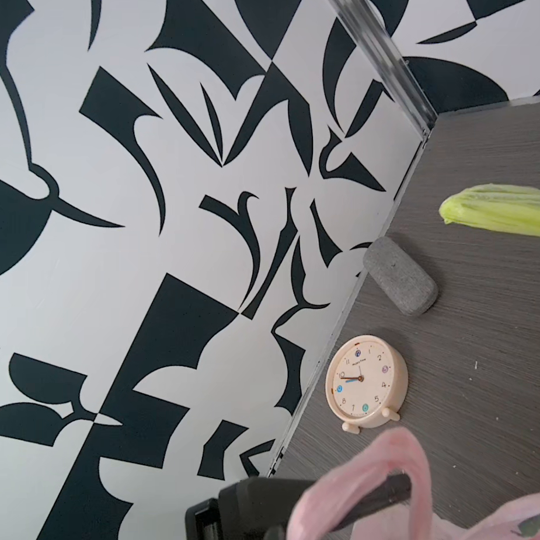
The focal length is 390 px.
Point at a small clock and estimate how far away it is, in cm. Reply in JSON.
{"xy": [365, 391], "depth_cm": 56.3}
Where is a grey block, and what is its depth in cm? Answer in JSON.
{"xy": [396, 272], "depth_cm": 59.4}
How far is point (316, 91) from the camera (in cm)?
62.6
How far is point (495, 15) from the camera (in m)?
0.525
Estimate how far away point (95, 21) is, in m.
0.441
